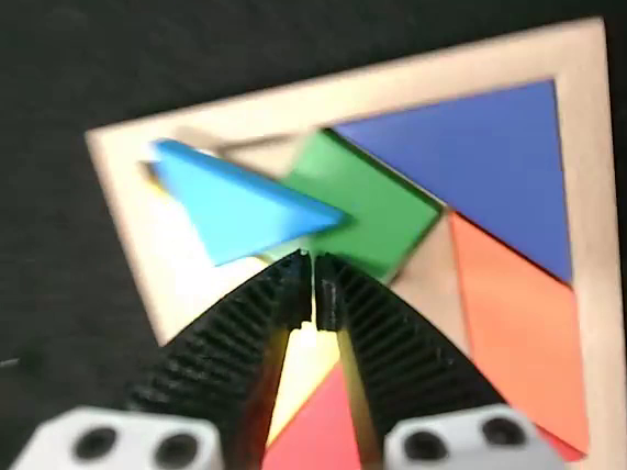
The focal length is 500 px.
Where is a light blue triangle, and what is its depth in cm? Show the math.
Location: (232, 208)
Edge pixels: (213, 263), (255, 171)
Size in pixels = √((255 − 213)² + (263 − 171)²) = 101 px
Actual size ≈ 2.8 cm
Depth = focal length × actual size ÷ size in pixels = 500 × 2.8 ÷ 101 = 13.9 cm
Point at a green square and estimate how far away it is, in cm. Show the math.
Location: (368, 208)
Edge pixels: (292, 169), (413, 249)
Size in pixels = √((413 − 292)² + (249 − 169)²) = 145 px
Actual size ≈ 3.8 cm
Depth = focal length × actual size ÷ size in pixels = 500 × 3.8 ÷ 145 = 13.1 cm
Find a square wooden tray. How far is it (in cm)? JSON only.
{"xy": [331, 91], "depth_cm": 12.4}
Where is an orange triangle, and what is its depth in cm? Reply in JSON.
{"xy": [511, 327], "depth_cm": 13.7}
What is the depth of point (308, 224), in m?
0.126
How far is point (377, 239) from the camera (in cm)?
13.1
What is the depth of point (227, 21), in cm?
12.8
